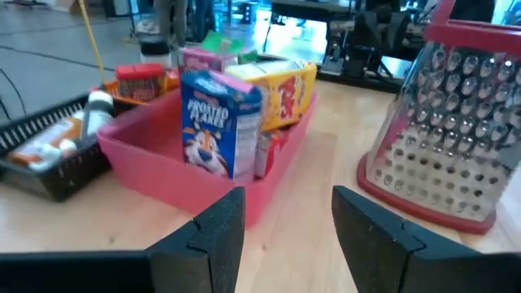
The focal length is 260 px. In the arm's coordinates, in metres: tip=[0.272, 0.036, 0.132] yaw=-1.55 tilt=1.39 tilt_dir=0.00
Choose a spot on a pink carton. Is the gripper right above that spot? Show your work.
Pink carton: pixel (199, 59)
Spot straight below the gripper: below the picture
Error right in the picture ≈ -0.091 m
Error up in the picture ≈ 0.263 m
Picture right, in the arm's axes = (cos(yaw), sin(yaw)) = (cos(-1.55), sin(-1.55)) = (0.021, -1.000)
Picture up, in the arm's axes = (-sin(yaw), cos(yaw)) = (1.000, 0.021)
Move = error right × picture right + error up × picture up = -0.091 × (0.021, -1.000) + 0.263 × (1.000, 0.021) = (0.261, 0.097) m
Goal = tip + move = (0.272, 0.036) + (0.261, 0.097) = (0.533, 0.133) m
Length of the move = √(0.261² + 0.097²) = 0.278 m
Lined up (within 0.02 m)? 0.278 ≥ 0.02, so no
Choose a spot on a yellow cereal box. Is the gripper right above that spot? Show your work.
Yellow cereal box: pixel (282, 77)
Spot straight below the gripper: below the picture
Error right in the picture ≈ 0.015 m
Error up in the picture ≈ 0.231 m
Picture right, in the arm's axes = (cos(yaw), sin(yaw)) = (cos(-1.55), sin(-1.55)) = (0.021, -1.000)
Picture up, in the arm's axes = (-sin(yaw), cos(yaw)) = (1.000, 0.021)
Move = error right × picture right + error up × picture up = 0.015 × (0.021, -1.000) + 0.231 × (1.000, 0.021) = (0.231, -0.010) m
Goal = tip + move = (0.272, 0.036) + (0.231, -0.010) = (0.503, 0.026) m
Length of the move = √(0.231² + (-0.010)²) = 0.231 m
Lined up (within 0.02 m)? 0.231 ≥ 0.02, so no
